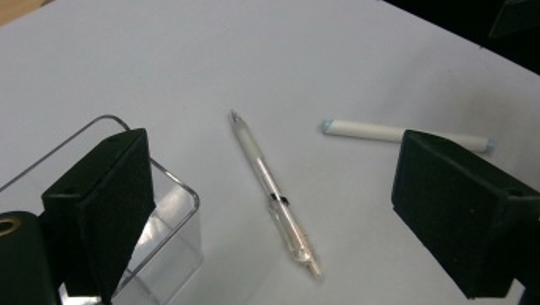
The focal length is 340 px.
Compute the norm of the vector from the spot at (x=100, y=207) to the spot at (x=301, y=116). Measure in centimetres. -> approximately 24.3 cm
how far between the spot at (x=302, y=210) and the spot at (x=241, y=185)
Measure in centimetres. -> approximately 4.9 cm
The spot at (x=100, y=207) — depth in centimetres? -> approximately 7.3 cm
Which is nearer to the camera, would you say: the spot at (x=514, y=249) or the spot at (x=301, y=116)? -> the spot at (x=514, y=249)
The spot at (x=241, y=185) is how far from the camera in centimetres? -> approximately 25.8 cm
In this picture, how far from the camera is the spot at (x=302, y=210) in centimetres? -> approximately 25.3 cm
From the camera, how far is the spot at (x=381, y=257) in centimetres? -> approximately 24.1 cm
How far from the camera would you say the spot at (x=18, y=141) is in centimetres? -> approximately 25.2 cm
